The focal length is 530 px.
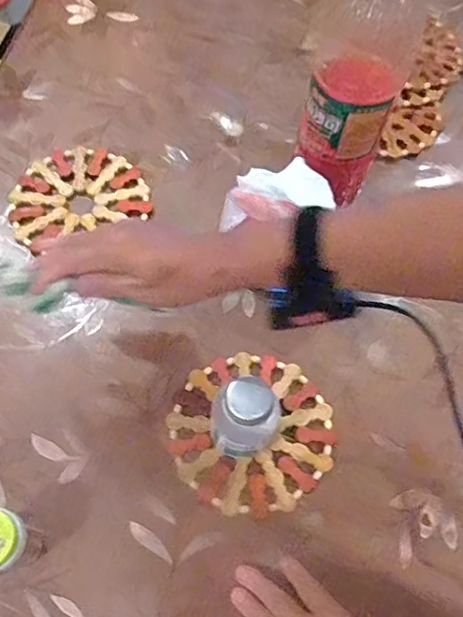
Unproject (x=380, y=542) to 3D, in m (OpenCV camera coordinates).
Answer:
(0.138, 0.218, 0.479)

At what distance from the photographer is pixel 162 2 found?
83.3 cm

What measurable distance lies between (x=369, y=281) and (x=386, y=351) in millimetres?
221

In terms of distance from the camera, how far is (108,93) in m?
0.742

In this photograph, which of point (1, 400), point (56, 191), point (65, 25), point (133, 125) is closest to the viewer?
point (1, 400)

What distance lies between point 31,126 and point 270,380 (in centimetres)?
44.8

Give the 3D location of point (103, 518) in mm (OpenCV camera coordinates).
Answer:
(-120, 197, 478)

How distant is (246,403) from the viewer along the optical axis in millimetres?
416

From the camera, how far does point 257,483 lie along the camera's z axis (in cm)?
49.2

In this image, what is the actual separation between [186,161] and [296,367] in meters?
0.303

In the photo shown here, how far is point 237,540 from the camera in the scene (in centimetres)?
47.1

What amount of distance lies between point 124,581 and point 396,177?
55.3cm

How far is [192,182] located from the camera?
669mm

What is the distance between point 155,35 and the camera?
802mm

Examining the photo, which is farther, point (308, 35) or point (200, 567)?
point (308, 35)

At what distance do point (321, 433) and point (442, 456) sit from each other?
0.123 metres

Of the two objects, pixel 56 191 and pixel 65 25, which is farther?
pixel 65 25

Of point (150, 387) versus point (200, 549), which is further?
point (150, 387)

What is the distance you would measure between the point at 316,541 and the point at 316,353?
18.8 cm

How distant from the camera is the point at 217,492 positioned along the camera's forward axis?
1.597ft

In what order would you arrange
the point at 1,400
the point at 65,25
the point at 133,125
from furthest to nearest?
the point at 65,25
the point at 133,125
the point at 1,400

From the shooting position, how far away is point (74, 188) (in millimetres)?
649

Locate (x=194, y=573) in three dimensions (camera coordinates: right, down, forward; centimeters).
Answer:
(-3.4, 24.1, 46.0)
